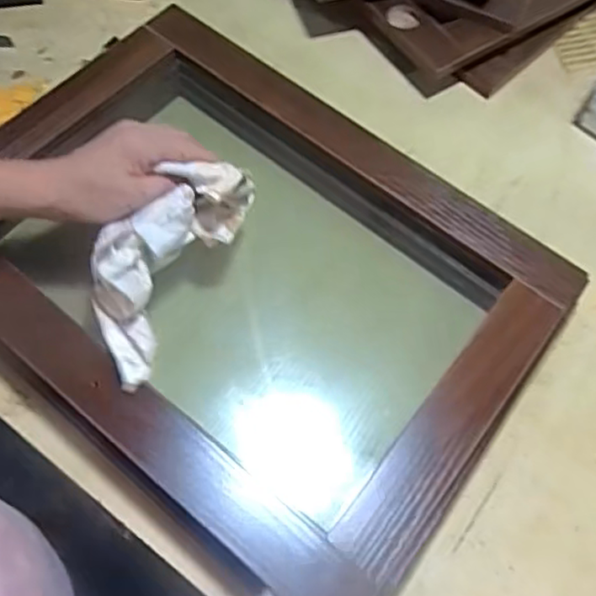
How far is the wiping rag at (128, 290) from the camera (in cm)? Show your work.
Endpoints: (247, 175), (120, 385)
True span ~ 19.2 cm
Span in the image = sqrt((247 - 120)**2 + (385 - 175)**2) = 245 px
Focal length ~ 660 px
Depth = focal length * true span / span in the image = 660 * 19.2 / 245 = 51.7 cm
